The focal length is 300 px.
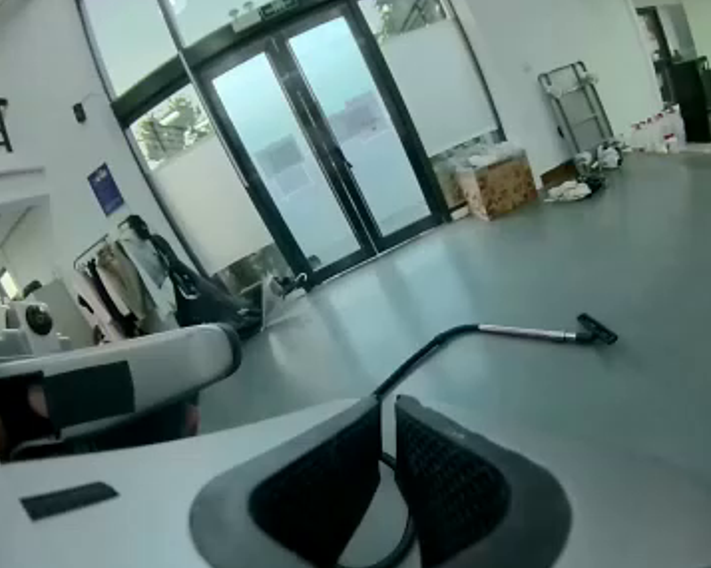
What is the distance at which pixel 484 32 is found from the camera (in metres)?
2.041

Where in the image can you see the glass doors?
(315, 158)

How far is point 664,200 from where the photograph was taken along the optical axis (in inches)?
53.39

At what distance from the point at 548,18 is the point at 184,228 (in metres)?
4.209

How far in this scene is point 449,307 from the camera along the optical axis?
167.7 cm

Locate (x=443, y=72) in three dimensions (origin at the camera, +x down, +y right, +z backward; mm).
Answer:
(-2021, 808, -2406)

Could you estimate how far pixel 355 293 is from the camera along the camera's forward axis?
2476 millimetres

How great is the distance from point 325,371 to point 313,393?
160 millimetres

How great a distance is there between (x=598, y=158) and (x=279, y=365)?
330.7cm

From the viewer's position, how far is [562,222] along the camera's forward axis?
1.841m

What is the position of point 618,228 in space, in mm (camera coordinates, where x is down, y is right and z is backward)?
(-310, 1600, -1429)

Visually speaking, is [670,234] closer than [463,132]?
Yes

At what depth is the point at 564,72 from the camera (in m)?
2.096

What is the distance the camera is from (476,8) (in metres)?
1.950

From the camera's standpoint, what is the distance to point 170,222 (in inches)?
109.03

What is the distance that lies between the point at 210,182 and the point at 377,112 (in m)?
1.709

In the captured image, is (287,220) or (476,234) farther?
(287,220)
